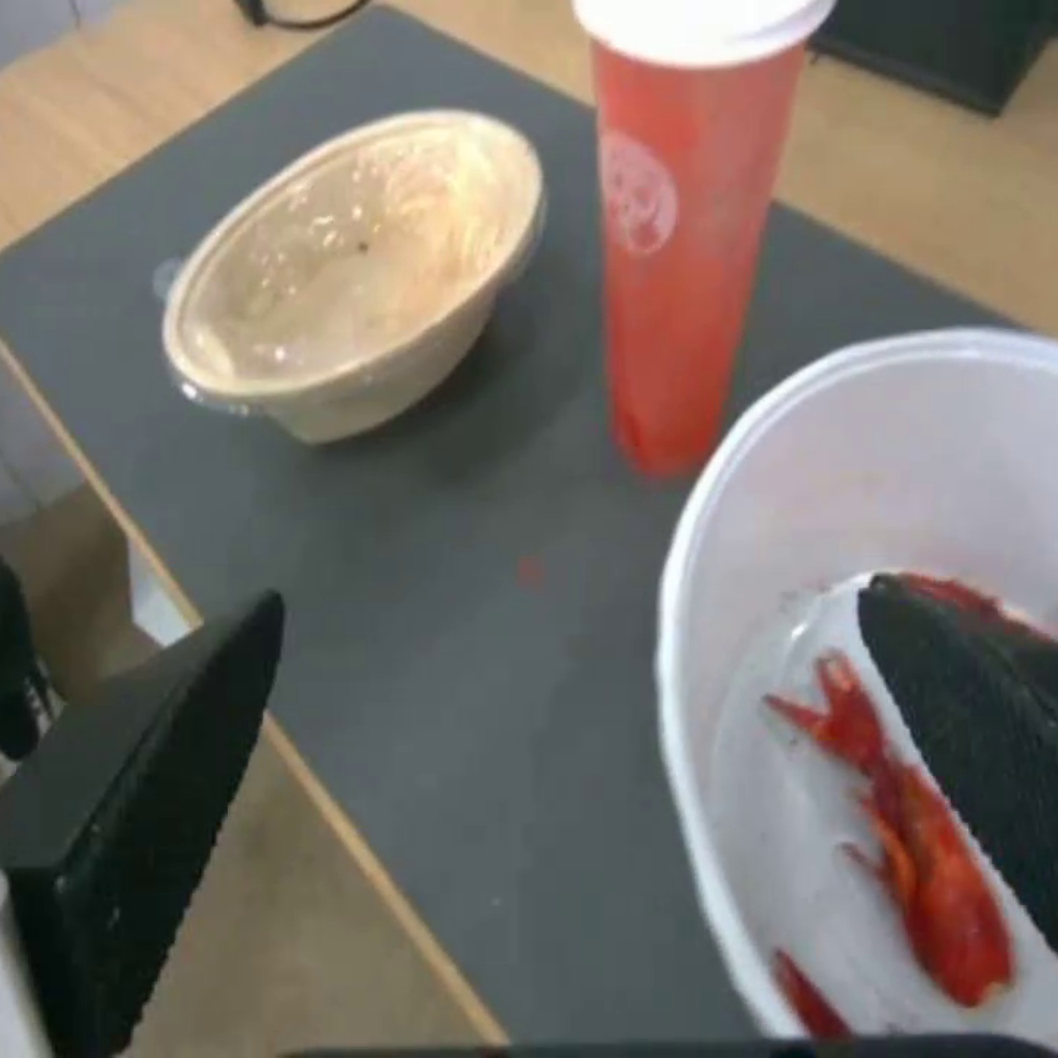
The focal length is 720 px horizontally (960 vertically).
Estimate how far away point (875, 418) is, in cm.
28.8
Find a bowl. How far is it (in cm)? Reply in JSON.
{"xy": [341, 291], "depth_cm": 44.2}
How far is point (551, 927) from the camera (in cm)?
27.4
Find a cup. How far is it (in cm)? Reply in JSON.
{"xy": [694, 75], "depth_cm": 23.1}
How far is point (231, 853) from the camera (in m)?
1.172
